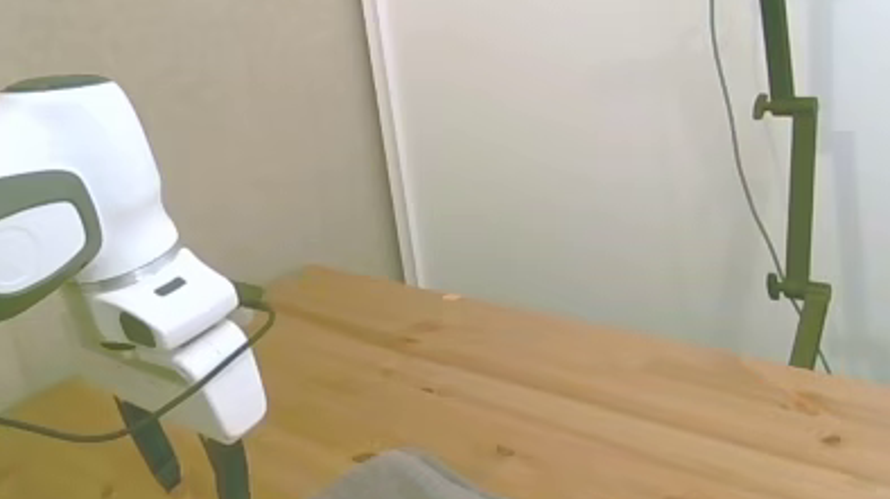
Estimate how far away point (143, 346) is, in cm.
59.8
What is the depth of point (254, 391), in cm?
60.5
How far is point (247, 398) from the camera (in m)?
0.600
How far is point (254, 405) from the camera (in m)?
0.605
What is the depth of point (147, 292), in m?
0.594
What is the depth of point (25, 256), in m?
0.520
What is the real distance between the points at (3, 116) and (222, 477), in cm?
29.6
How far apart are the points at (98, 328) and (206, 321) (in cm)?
8.0
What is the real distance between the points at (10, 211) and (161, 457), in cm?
29.3
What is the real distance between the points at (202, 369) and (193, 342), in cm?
2.0
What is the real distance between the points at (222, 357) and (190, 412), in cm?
5.7
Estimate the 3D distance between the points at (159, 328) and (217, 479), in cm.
14.8
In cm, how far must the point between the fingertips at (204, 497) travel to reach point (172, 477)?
4.0
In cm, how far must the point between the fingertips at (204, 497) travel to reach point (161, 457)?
4.9
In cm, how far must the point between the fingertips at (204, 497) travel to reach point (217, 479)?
6.8
